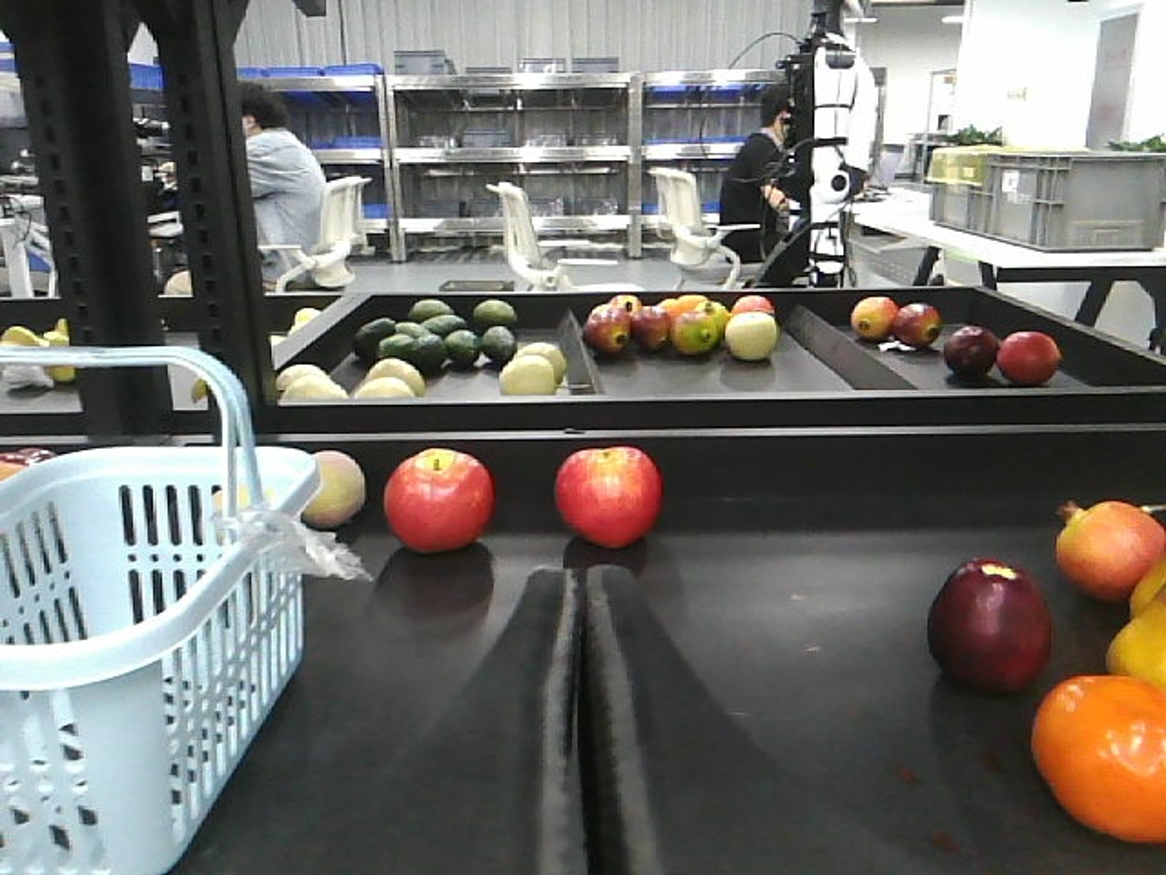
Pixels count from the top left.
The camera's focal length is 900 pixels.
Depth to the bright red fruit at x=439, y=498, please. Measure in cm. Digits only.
77.9

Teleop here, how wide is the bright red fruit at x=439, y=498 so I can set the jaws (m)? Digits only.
0.098

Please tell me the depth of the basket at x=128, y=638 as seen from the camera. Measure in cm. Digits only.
39.2

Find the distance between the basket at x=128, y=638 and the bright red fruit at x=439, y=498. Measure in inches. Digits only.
15.5

